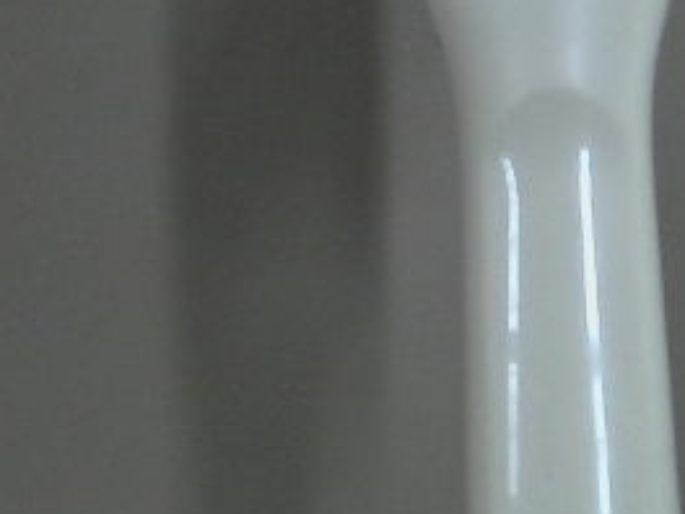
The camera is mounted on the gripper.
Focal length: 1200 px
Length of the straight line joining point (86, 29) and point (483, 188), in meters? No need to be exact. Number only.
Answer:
0.21
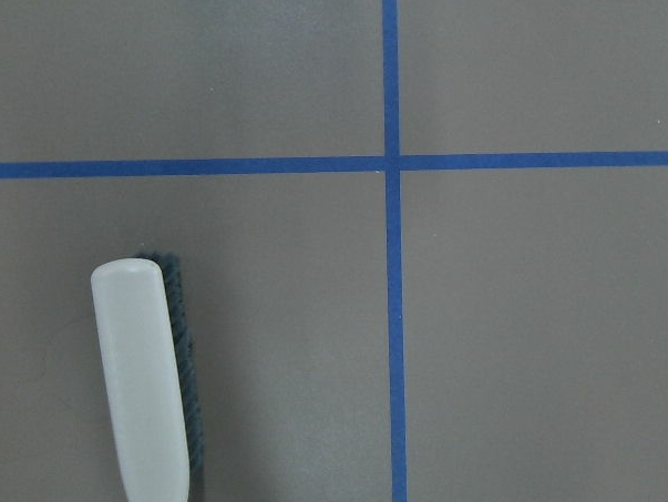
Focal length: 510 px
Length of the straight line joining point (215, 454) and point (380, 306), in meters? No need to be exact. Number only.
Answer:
0.15
